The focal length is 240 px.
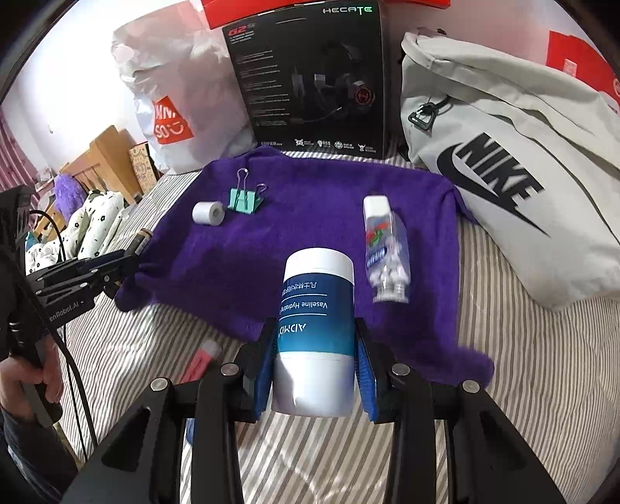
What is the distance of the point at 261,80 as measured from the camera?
0.834 ft

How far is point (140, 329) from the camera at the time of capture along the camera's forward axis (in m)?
0.22

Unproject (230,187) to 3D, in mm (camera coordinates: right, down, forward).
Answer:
(-119, -107, 307)

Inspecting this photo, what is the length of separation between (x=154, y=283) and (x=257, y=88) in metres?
0.29

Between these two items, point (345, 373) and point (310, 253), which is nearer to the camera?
point (345, 373)

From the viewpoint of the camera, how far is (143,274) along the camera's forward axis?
217 millimetres

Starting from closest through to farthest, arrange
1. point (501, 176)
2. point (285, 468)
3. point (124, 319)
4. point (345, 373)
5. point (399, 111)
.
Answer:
1. point (345, 373)
2. point (285, 468)
3. point (501, 176)
4. point (124, 319)
5. point (399, 111)

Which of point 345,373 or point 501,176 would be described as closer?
point 345,373

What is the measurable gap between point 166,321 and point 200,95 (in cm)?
30.3

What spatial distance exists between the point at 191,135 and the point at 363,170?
0.26 meters

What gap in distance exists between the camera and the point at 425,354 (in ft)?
0.47

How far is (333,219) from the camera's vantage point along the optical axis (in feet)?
0.83

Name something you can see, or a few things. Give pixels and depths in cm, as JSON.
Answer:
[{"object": "clip", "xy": [244, 200], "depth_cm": 27.3}, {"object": "bottle", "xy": [386, 248], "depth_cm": 18.3}, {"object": "roll", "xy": [208, 212], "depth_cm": 25.9}, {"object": "pink marker", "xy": [202, 359], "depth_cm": 18.2}, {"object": "grey Nike bag", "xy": [512, 182], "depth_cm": 14.7}]

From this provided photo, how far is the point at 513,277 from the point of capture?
18.6 centimetres

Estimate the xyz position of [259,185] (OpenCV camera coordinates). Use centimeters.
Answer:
(-7.4, -10.4, 30.1)

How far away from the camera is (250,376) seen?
72 millimetres

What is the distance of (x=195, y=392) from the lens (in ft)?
0.22

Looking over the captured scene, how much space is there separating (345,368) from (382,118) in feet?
0.96
